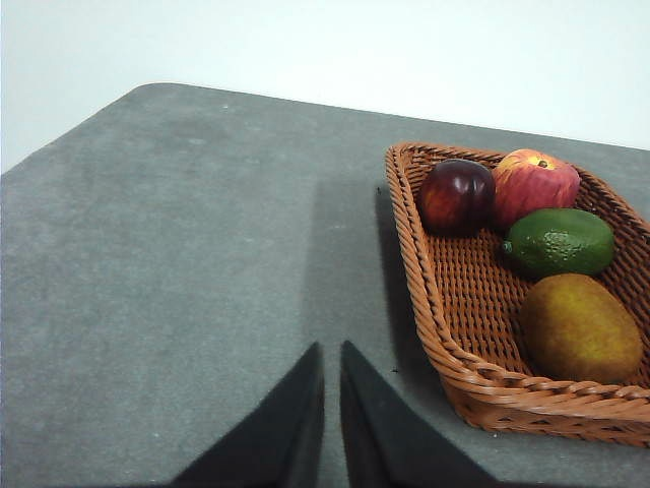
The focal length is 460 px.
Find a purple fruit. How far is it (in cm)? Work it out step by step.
Location: (457, 196)
Edge pixels: (457, 159), (457, 235)
Span in the image = 235 - 159 = 76 px
Real span ≈ 6.3 cm
Depth = focal length · real span / span in the image = 460 · 6.3 / 76 = 38.1 cm
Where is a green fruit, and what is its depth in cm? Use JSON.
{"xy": [559, 241], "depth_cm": 32.8}
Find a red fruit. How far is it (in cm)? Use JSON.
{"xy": [535, 185], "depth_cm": 36.6}
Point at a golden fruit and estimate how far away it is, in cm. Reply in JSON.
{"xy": [581, 327], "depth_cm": 25.1}
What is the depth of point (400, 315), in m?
0.313
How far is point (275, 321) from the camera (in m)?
0.292
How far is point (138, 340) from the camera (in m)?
0.265
